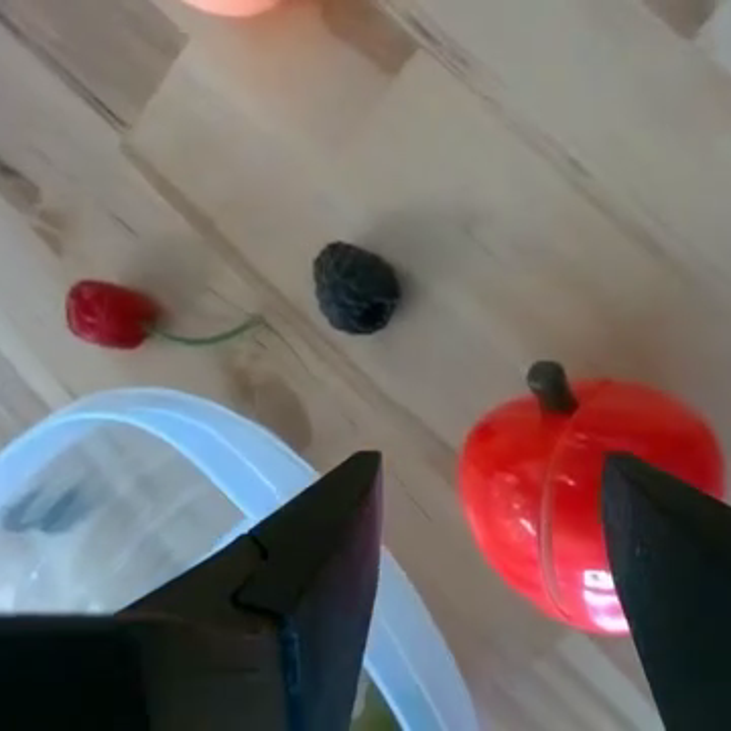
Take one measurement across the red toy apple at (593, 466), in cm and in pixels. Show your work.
True size ≈ 5.2 cm
Endpoints: (512, 584), (647, 389)
Size in pixels = √((647 − 512)² + (584 − 389)²) = 237 px
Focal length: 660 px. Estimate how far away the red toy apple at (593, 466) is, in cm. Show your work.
Distance from the camera = focal length × true size / size in pixels = 660 × 5.2 / 237 = 14.5 cm
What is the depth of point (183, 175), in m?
0.207
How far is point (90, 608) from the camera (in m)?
0.234
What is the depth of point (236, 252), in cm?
20.5
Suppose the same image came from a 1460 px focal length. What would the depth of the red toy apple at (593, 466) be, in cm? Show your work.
Distance from the camera = focal length × true size / size in pixels = 1460 × 5.2 / 237 = 32.0 cm
